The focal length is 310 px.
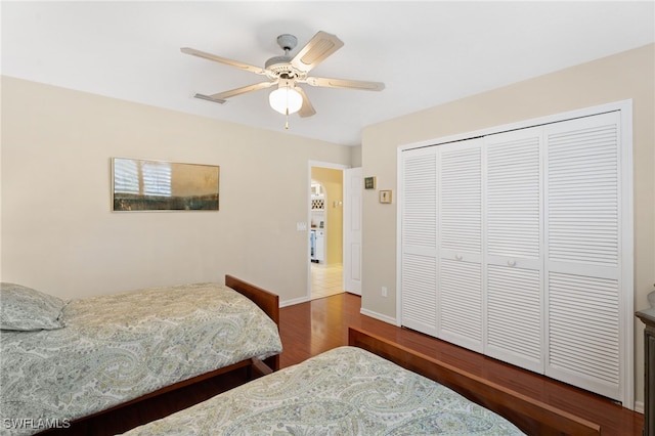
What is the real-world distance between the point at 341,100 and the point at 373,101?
0.33m

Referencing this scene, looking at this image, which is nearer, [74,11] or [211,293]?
[74,11]

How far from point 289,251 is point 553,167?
10.6 ft

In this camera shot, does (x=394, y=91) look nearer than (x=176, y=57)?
No

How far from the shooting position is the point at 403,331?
353cm

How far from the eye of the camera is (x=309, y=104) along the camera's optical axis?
7.66 feet

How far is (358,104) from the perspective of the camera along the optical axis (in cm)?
328

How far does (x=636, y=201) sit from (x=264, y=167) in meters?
3.70

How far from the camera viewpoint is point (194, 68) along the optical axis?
245cm

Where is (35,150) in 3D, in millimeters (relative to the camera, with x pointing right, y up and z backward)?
(-2568, 589, -2686)

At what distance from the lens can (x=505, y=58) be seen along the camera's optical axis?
2.29 meters

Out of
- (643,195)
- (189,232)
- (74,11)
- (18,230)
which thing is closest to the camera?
(74,11)

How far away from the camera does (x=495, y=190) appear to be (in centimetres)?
283

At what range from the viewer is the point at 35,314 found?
1.78m

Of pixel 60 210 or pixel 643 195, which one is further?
pixel 60 210

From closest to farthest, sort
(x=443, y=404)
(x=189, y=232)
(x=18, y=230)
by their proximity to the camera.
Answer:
(x=443, y=404)
(x=18, y=230)
(x=189, y=232)

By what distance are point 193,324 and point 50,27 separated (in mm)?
2107

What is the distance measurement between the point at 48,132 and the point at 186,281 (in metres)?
1.91

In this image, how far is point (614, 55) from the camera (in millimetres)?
2199

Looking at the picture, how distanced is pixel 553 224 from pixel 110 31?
11.5 feet

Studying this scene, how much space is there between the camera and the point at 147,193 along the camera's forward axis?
327 cm

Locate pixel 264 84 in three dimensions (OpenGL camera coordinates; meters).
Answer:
(-0.43, 0.92, -2.11)

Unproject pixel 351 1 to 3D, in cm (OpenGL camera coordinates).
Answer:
(13, 118, -167)
